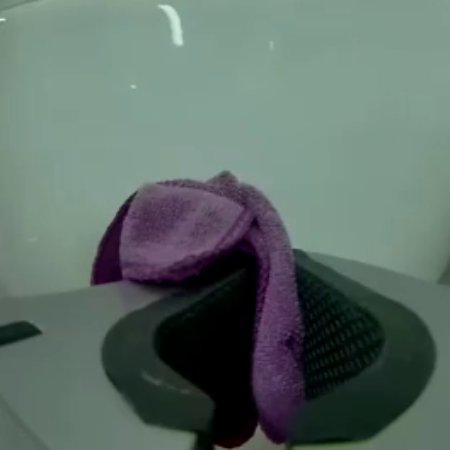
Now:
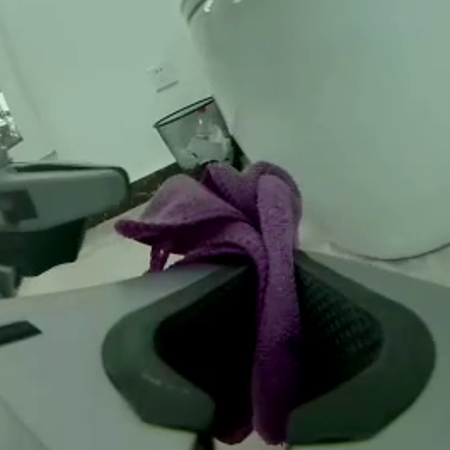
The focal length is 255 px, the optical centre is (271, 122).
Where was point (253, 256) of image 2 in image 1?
on the gripper
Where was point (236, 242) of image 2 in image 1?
on the gripper
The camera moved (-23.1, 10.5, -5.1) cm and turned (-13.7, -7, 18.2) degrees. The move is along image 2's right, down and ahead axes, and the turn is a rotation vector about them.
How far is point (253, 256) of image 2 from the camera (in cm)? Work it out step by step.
Match in image 1: it moves with the camera, so can't triangulate
Estimated depth ~ 9.6 cm
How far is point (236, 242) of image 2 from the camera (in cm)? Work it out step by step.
Match in image 1: it moves with the camera, so can't triangulate
Estimated depth ~ 9.8 cm
